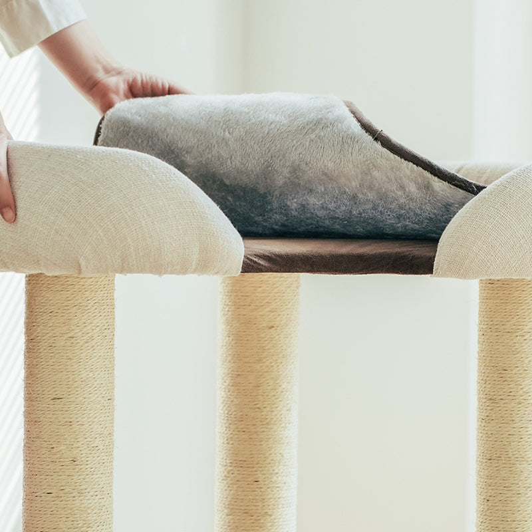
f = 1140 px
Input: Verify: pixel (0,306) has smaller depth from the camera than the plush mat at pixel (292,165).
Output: no
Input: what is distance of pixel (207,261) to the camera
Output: about 1060 millimetres
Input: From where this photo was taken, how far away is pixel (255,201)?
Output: about 1199 millimetres
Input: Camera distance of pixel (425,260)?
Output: about 1144 millimetres
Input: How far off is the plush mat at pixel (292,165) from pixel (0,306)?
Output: about 605 millimetres
